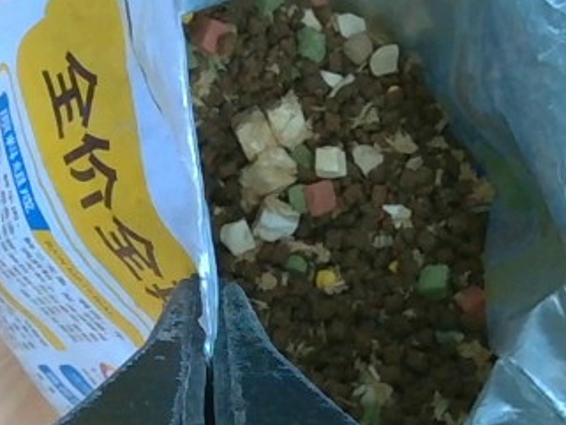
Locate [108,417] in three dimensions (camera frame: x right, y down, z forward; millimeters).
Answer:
(-19, 22, 82)

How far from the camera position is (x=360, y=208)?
1.086 feet

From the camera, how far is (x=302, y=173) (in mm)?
327

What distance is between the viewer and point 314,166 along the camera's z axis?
0.328m

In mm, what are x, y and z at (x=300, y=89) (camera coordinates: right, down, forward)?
(7, -53, 331)

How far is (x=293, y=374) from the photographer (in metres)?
0.099

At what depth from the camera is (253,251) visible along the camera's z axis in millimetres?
325

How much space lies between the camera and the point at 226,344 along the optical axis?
10.9 cm

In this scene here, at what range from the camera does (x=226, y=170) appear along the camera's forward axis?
32.4 centimetres

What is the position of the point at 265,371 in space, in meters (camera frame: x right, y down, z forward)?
(-0.003, 0.021, 0.100)

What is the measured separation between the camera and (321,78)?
33.2cm

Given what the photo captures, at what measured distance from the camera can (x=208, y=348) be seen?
0.356 ft
